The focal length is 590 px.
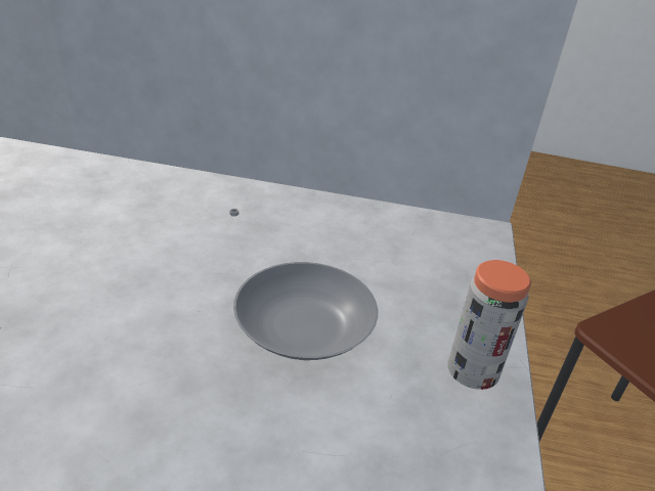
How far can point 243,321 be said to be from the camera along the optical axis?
70.3 centimetres

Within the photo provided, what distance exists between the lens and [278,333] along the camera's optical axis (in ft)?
2.378

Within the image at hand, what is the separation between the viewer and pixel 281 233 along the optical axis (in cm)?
91.2

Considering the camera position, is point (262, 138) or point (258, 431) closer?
point (258, 431)

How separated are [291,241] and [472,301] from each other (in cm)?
34.9

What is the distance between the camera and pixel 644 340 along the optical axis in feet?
4.872

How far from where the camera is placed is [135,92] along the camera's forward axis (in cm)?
107.7

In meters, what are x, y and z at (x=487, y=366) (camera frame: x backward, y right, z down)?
(-0.653, 0.178, 0.135)

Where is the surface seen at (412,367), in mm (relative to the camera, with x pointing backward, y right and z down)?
(-702, 102, 146)

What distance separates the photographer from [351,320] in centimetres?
74.6

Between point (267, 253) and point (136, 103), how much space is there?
1.449 feet

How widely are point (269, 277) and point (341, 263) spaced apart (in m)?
0.131

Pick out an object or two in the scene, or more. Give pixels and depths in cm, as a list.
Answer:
- jar (488,323): 62.0 cm
- bowl (305,310): 76.4 cm

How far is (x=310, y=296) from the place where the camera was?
2.571 feet

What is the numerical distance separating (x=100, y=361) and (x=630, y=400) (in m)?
1.820

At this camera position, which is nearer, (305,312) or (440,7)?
(305,312)

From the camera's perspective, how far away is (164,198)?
0.967 m

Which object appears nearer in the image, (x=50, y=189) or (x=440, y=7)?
(x=440, y=7)
